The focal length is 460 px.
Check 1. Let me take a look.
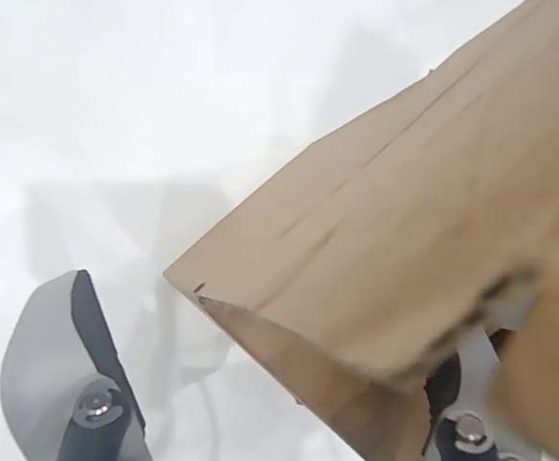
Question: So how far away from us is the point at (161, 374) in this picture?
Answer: 16.7 cm.

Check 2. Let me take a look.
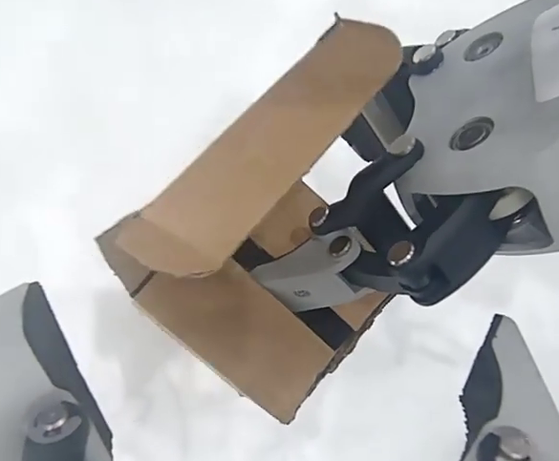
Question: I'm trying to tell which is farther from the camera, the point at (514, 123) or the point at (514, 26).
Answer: The point at (514, 26).

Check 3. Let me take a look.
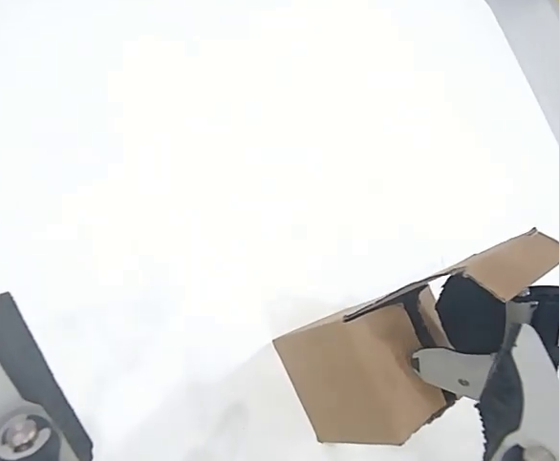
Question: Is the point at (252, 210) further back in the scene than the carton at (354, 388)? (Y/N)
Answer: Y.

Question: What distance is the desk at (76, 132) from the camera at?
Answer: 29.7 cm.

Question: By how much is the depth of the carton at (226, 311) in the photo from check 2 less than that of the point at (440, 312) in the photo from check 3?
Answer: 10.2 cm.

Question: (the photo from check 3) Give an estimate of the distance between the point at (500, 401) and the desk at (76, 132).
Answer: 28.4 cm.

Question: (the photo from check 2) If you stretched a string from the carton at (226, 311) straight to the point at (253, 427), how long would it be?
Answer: 11.6 cm.

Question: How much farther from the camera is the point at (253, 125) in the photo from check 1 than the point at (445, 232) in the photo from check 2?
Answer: 5.4 cm.

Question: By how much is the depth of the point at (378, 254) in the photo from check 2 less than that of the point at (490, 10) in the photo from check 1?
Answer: 7.9 cm.

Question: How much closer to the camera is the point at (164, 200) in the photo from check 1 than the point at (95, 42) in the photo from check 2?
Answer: 8.9 cm.

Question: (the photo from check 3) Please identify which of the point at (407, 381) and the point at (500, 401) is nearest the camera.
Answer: The point at (500, 401).

